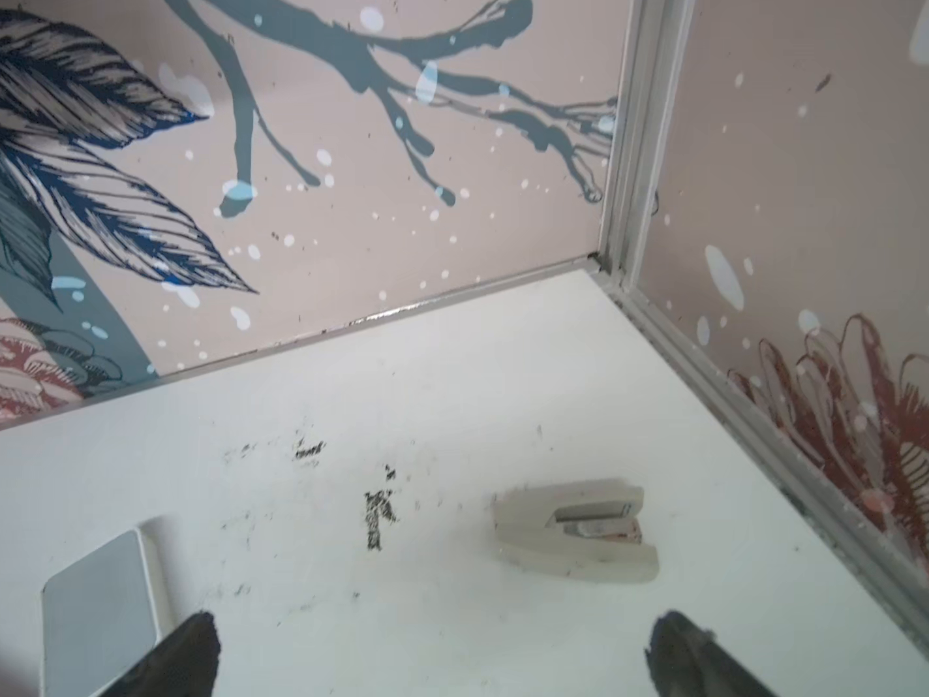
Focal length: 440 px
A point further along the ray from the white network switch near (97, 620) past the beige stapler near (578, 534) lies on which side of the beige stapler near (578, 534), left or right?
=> Right.
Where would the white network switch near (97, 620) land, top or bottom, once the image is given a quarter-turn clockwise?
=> Top.
